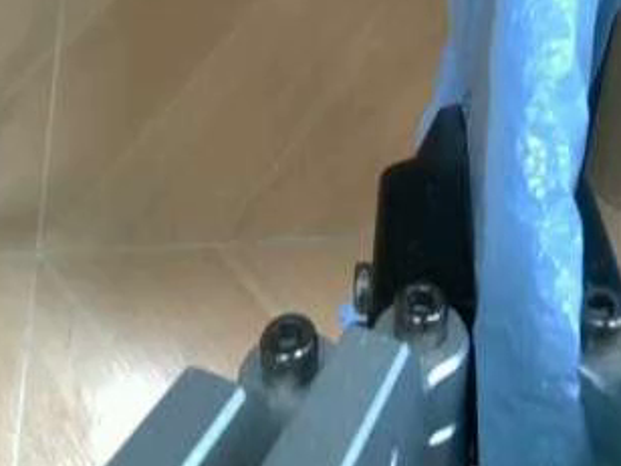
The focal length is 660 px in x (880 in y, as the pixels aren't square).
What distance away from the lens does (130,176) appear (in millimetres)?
832

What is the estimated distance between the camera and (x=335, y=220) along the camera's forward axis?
0.82 meters

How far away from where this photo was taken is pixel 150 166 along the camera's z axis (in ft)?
2.74

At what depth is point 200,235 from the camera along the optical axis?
81.6 cm

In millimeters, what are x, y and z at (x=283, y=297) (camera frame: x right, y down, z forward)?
(-27, 56, 795)

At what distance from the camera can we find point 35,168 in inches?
32.85

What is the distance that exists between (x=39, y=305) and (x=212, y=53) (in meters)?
0.30

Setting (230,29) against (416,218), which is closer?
(416,218)

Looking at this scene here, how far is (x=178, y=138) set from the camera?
33.25 inches

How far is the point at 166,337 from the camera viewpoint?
788 mm

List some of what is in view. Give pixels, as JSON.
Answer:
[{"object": "light-blue bag", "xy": [535, 267]}]

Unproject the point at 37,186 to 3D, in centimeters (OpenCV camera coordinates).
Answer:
(-31.4, -4.4, 82.9)

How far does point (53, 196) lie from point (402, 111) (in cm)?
42.7

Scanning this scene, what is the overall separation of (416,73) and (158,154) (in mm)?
337

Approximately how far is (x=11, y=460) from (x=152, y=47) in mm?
386

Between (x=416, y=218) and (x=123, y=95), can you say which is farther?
(x=123, y=95)

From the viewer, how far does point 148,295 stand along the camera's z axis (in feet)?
2.62
